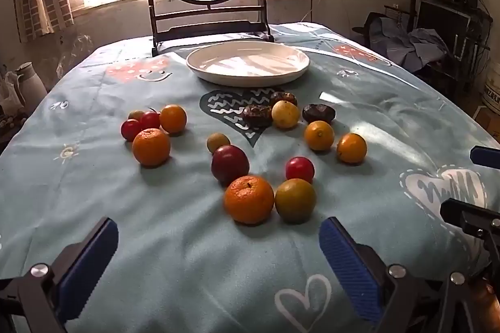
width of the yellow fruit at (286, 114) (mm) = 39
the white plate at (234, 63) distance to camera (mm) = 535
estimated depth of the red tomato at (299, 167) (mm) = 240
